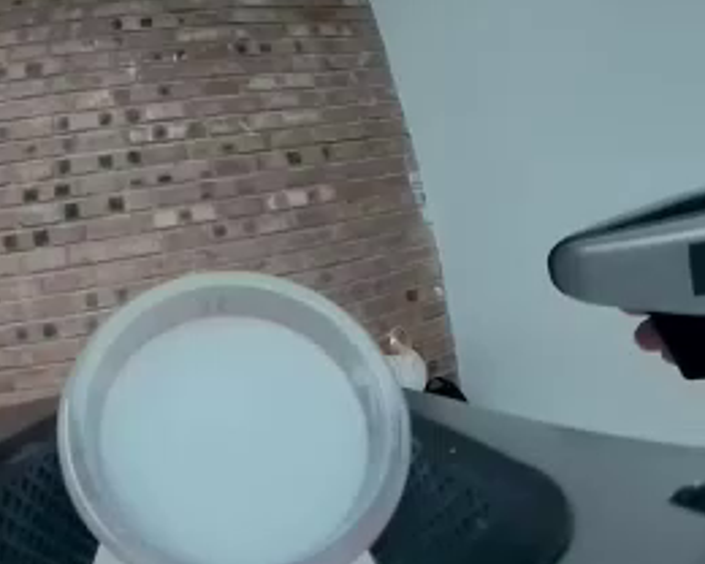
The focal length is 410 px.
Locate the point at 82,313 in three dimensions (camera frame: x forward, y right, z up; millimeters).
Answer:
(864, -643, -102)

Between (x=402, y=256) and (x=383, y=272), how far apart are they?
0.276 feet

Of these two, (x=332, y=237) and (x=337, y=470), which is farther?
(x=332, y=237)

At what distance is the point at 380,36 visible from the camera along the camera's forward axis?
1273 millimetres

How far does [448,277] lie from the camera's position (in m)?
1.354

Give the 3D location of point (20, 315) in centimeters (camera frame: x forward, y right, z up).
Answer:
(78.9, -78.3, -12.0)

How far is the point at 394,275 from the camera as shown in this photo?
127.9 cm

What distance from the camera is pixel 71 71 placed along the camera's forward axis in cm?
81.2

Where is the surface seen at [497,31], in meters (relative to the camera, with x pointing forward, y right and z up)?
(0.967, 0.413, 0.624)

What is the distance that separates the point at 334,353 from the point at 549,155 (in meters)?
1.066

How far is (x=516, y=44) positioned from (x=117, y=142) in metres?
1.060

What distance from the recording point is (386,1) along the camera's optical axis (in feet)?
3.974

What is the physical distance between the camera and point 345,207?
1.200m

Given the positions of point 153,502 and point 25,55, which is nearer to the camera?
point 153,502

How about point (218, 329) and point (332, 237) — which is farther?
point (332, 237)

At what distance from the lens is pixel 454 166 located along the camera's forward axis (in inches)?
48.12

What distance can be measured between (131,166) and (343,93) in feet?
2.247

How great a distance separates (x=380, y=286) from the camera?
1.256 metres

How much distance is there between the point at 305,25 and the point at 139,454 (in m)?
1.364

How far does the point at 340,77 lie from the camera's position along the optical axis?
3.922 feet
